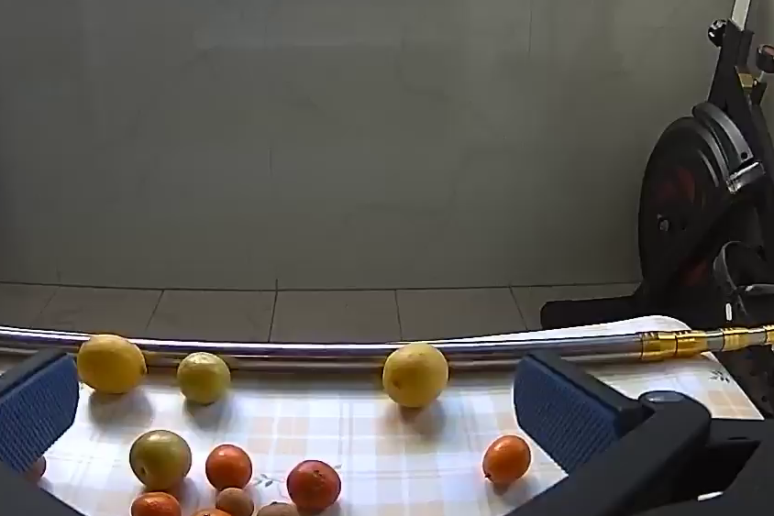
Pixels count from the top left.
**Question:** In Hebrew reading order, which of the yellow-green fruit seen at (x=416, y=374) or the orange seen at (x=228, y=465) would be read first?
**Answer:** the yellow-green fruit

**Question:** Which way, right or left in the camera's view, would the orange seen at (x=228, y=465) move if kicked on the side turned away from the yellow-green fruit seen at (x=416, y=374)?
**Answer:** right

